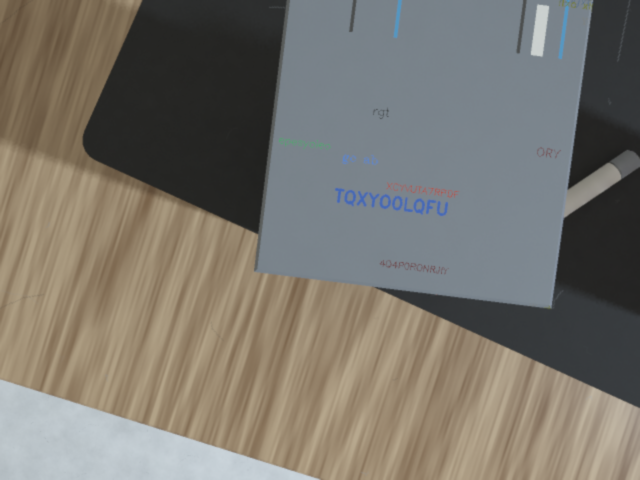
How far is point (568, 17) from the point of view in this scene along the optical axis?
14.2cm

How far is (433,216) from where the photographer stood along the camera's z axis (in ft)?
0.470

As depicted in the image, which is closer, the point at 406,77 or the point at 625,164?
the point at 406,77

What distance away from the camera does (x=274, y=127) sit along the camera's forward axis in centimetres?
14.2

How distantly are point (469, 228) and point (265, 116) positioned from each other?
217mm

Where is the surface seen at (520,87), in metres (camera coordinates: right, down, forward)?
(0.046, -0.035, 0.142)

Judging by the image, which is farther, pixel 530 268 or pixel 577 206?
pixel 577 206

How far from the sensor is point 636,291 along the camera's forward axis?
1.131ft

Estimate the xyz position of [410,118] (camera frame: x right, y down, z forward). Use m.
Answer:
(0.021, -0.028, 0.142)

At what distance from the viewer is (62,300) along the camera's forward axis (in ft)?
1.125

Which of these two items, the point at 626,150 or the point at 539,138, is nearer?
the point at 539,138

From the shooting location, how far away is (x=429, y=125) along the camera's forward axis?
0.468 ft

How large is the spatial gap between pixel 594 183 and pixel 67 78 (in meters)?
0.291

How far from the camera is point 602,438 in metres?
0.347

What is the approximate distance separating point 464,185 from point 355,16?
0.046 meters

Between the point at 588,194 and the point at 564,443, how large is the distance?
0.458 ft

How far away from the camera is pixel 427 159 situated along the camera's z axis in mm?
143
